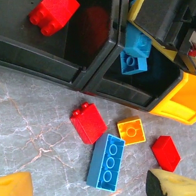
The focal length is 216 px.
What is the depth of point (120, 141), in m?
0.276
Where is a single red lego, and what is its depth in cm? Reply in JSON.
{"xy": [54, 8], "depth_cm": 21.5}
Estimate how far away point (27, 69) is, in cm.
19.4
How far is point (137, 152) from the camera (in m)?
0.324
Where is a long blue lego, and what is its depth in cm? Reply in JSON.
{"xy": [106, 161], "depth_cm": 25.5}
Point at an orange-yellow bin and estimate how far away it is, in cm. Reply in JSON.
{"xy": [189, 98], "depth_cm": 37.9}
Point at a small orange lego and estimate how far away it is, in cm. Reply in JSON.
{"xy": [131, 130], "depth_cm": 29.3}
